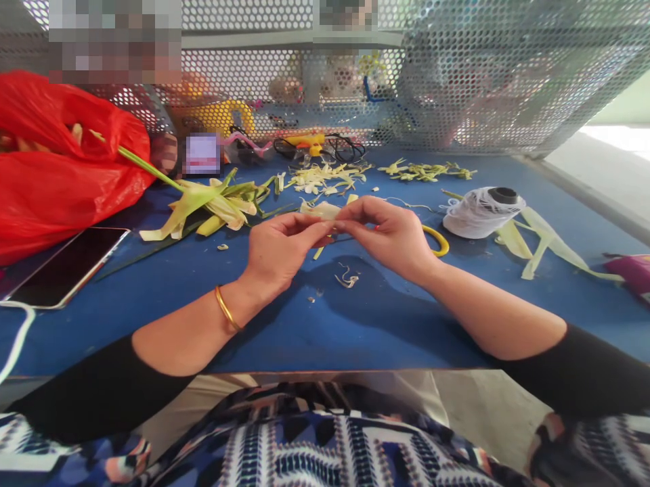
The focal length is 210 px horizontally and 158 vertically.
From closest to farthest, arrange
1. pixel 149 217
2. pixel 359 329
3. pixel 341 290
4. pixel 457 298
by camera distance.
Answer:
pixel 457 298
pixel 359 329
pixel 341 290
pixel 149 217

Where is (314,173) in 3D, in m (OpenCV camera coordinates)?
(-0.025, -0.205, 0.469)

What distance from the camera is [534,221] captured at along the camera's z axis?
1.317 ft

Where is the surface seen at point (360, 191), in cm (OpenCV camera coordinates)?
(7.1, -14.4, 45.2)

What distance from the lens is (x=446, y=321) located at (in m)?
0.272

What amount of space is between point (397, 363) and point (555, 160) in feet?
8.087

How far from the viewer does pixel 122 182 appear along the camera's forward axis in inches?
11.86

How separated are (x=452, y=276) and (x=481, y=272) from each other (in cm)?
15.7

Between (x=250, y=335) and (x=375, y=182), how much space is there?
1.442 feet

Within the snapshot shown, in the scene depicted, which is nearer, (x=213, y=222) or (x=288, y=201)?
(x=213, y=222)

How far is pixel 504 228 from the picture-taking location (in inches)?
14.15

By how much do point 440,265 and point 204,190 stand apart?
1.210 ft

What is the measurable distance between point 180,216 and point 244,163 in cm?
24.9

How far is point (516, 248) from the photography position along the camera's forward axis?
0.347 m

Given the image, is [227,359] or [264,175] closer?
[227,359]

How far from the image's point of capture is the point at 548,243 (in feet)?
1.190

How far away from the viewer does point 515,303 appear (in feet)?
0.670

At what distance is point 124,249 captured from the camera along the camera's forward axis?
309 millimetres

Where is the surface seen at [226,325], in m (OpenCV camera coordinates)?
(-0.090, 0.098, 0.188)

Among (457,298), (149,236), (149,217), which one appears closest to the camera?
(457,298)

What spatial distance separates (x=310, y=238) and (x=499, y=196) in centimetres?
27.9

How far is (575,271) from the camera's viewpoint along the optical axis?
0.337m

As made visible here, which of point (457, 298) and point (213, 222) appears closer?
point (457, 298)
